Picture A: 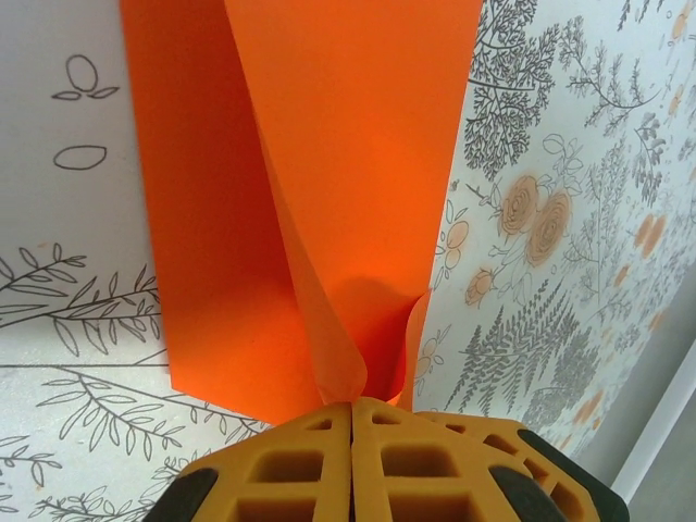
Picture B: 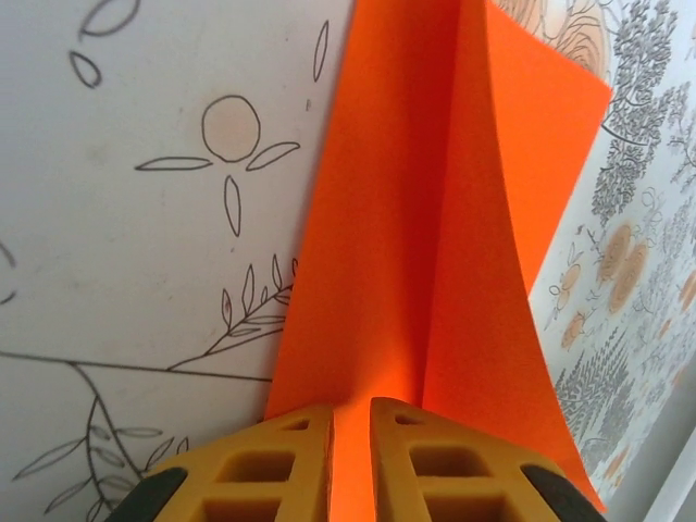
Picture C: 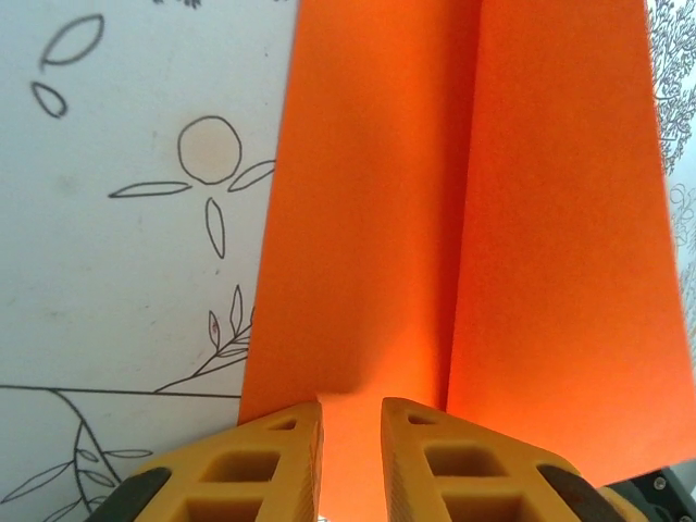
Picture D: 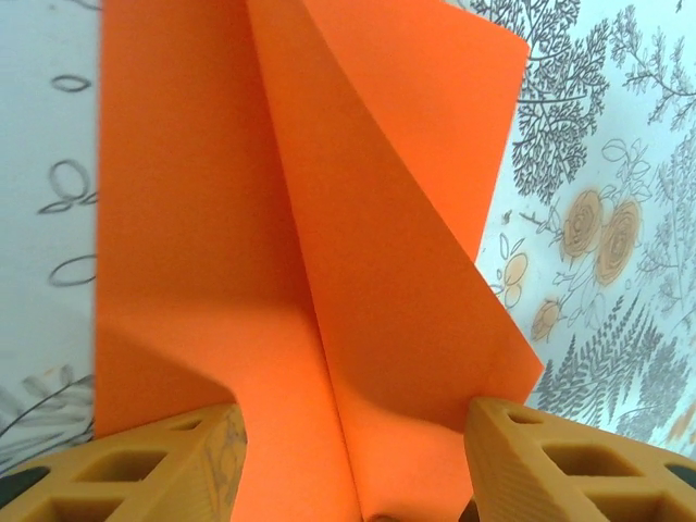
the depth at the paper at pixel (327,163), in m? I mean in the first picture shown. 0.110 m
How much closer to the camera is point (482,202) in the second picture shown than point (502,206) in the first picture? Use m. 0.092 m
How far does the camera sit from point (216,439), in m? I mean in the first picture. 0.125 m
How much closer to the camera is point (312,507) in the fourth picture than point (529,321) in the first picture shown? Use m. 0.133 m
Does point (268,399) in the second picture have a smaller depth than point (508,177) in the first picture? yes
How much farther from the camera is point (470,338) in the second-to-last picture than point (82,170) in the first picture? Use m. 0.028 m
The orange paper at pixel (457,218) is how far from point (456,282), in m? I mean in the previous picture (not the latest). 0.017 m
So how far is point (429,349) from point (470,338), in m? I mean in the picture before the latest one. 0.011 m
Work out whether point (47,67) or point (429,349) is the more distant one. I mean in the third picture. point (429,349)
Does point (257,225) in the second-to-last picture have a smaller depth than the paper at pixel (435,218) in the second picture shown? yes
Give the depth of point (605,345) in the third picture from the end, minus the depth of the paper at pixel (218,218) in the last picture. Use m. 0.164 m
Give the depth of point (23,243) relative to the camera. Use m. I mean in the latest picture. 0.062 m
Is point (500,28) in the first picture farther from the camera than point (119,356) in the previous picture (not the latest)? yes
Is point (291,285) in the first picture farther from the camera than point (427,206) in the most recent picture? yes
